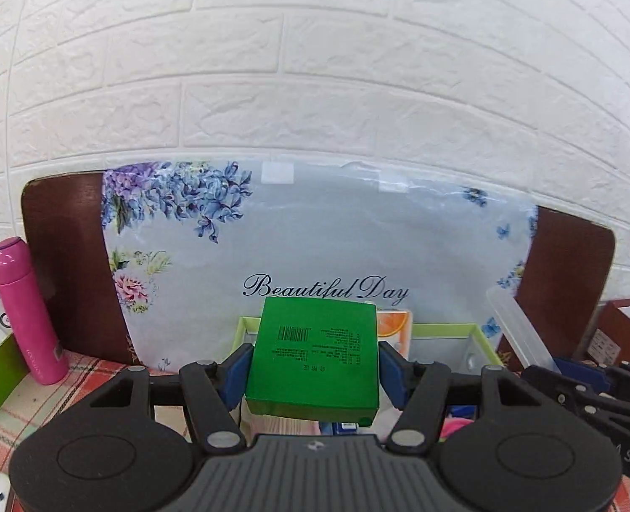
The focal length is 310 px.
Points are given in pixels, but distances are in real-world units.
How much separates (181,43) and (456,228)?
339 millimetres

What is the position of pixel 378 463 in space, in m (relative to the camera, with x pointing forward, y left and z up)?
(0.051, -0.013, -0.041)

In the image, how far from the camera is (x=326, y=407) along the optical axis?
0.117 metres

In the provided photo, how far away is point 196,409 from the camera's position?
69 millimetres

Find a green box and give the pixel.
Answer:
(315, 358)

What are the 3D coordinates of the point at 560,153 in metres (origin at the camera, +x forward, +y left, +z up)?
(0.286, -0.307, 0.133)

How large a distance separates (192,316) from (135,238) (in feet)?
0.348

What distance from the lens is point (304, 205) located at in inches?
11.20

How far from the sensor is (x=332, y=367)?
13.1 cm

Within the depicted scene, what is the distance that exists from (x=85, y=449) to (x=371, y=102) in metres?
0.314

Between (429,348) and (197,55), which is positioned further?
(429,348)

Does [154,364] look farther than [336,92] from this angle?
Yes

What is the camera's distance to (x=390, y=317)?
1.018 ft

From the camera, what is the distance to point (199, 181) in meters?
0.273

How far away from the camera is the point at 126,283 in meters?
0.301

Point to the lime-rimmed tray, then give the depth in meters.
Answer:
[446,329], 0.335 meters

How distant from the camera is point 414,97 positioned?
270 mm

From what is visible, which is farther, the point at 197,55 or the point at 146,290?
the point at 146,290

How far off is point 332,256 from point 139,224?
7.81 inches
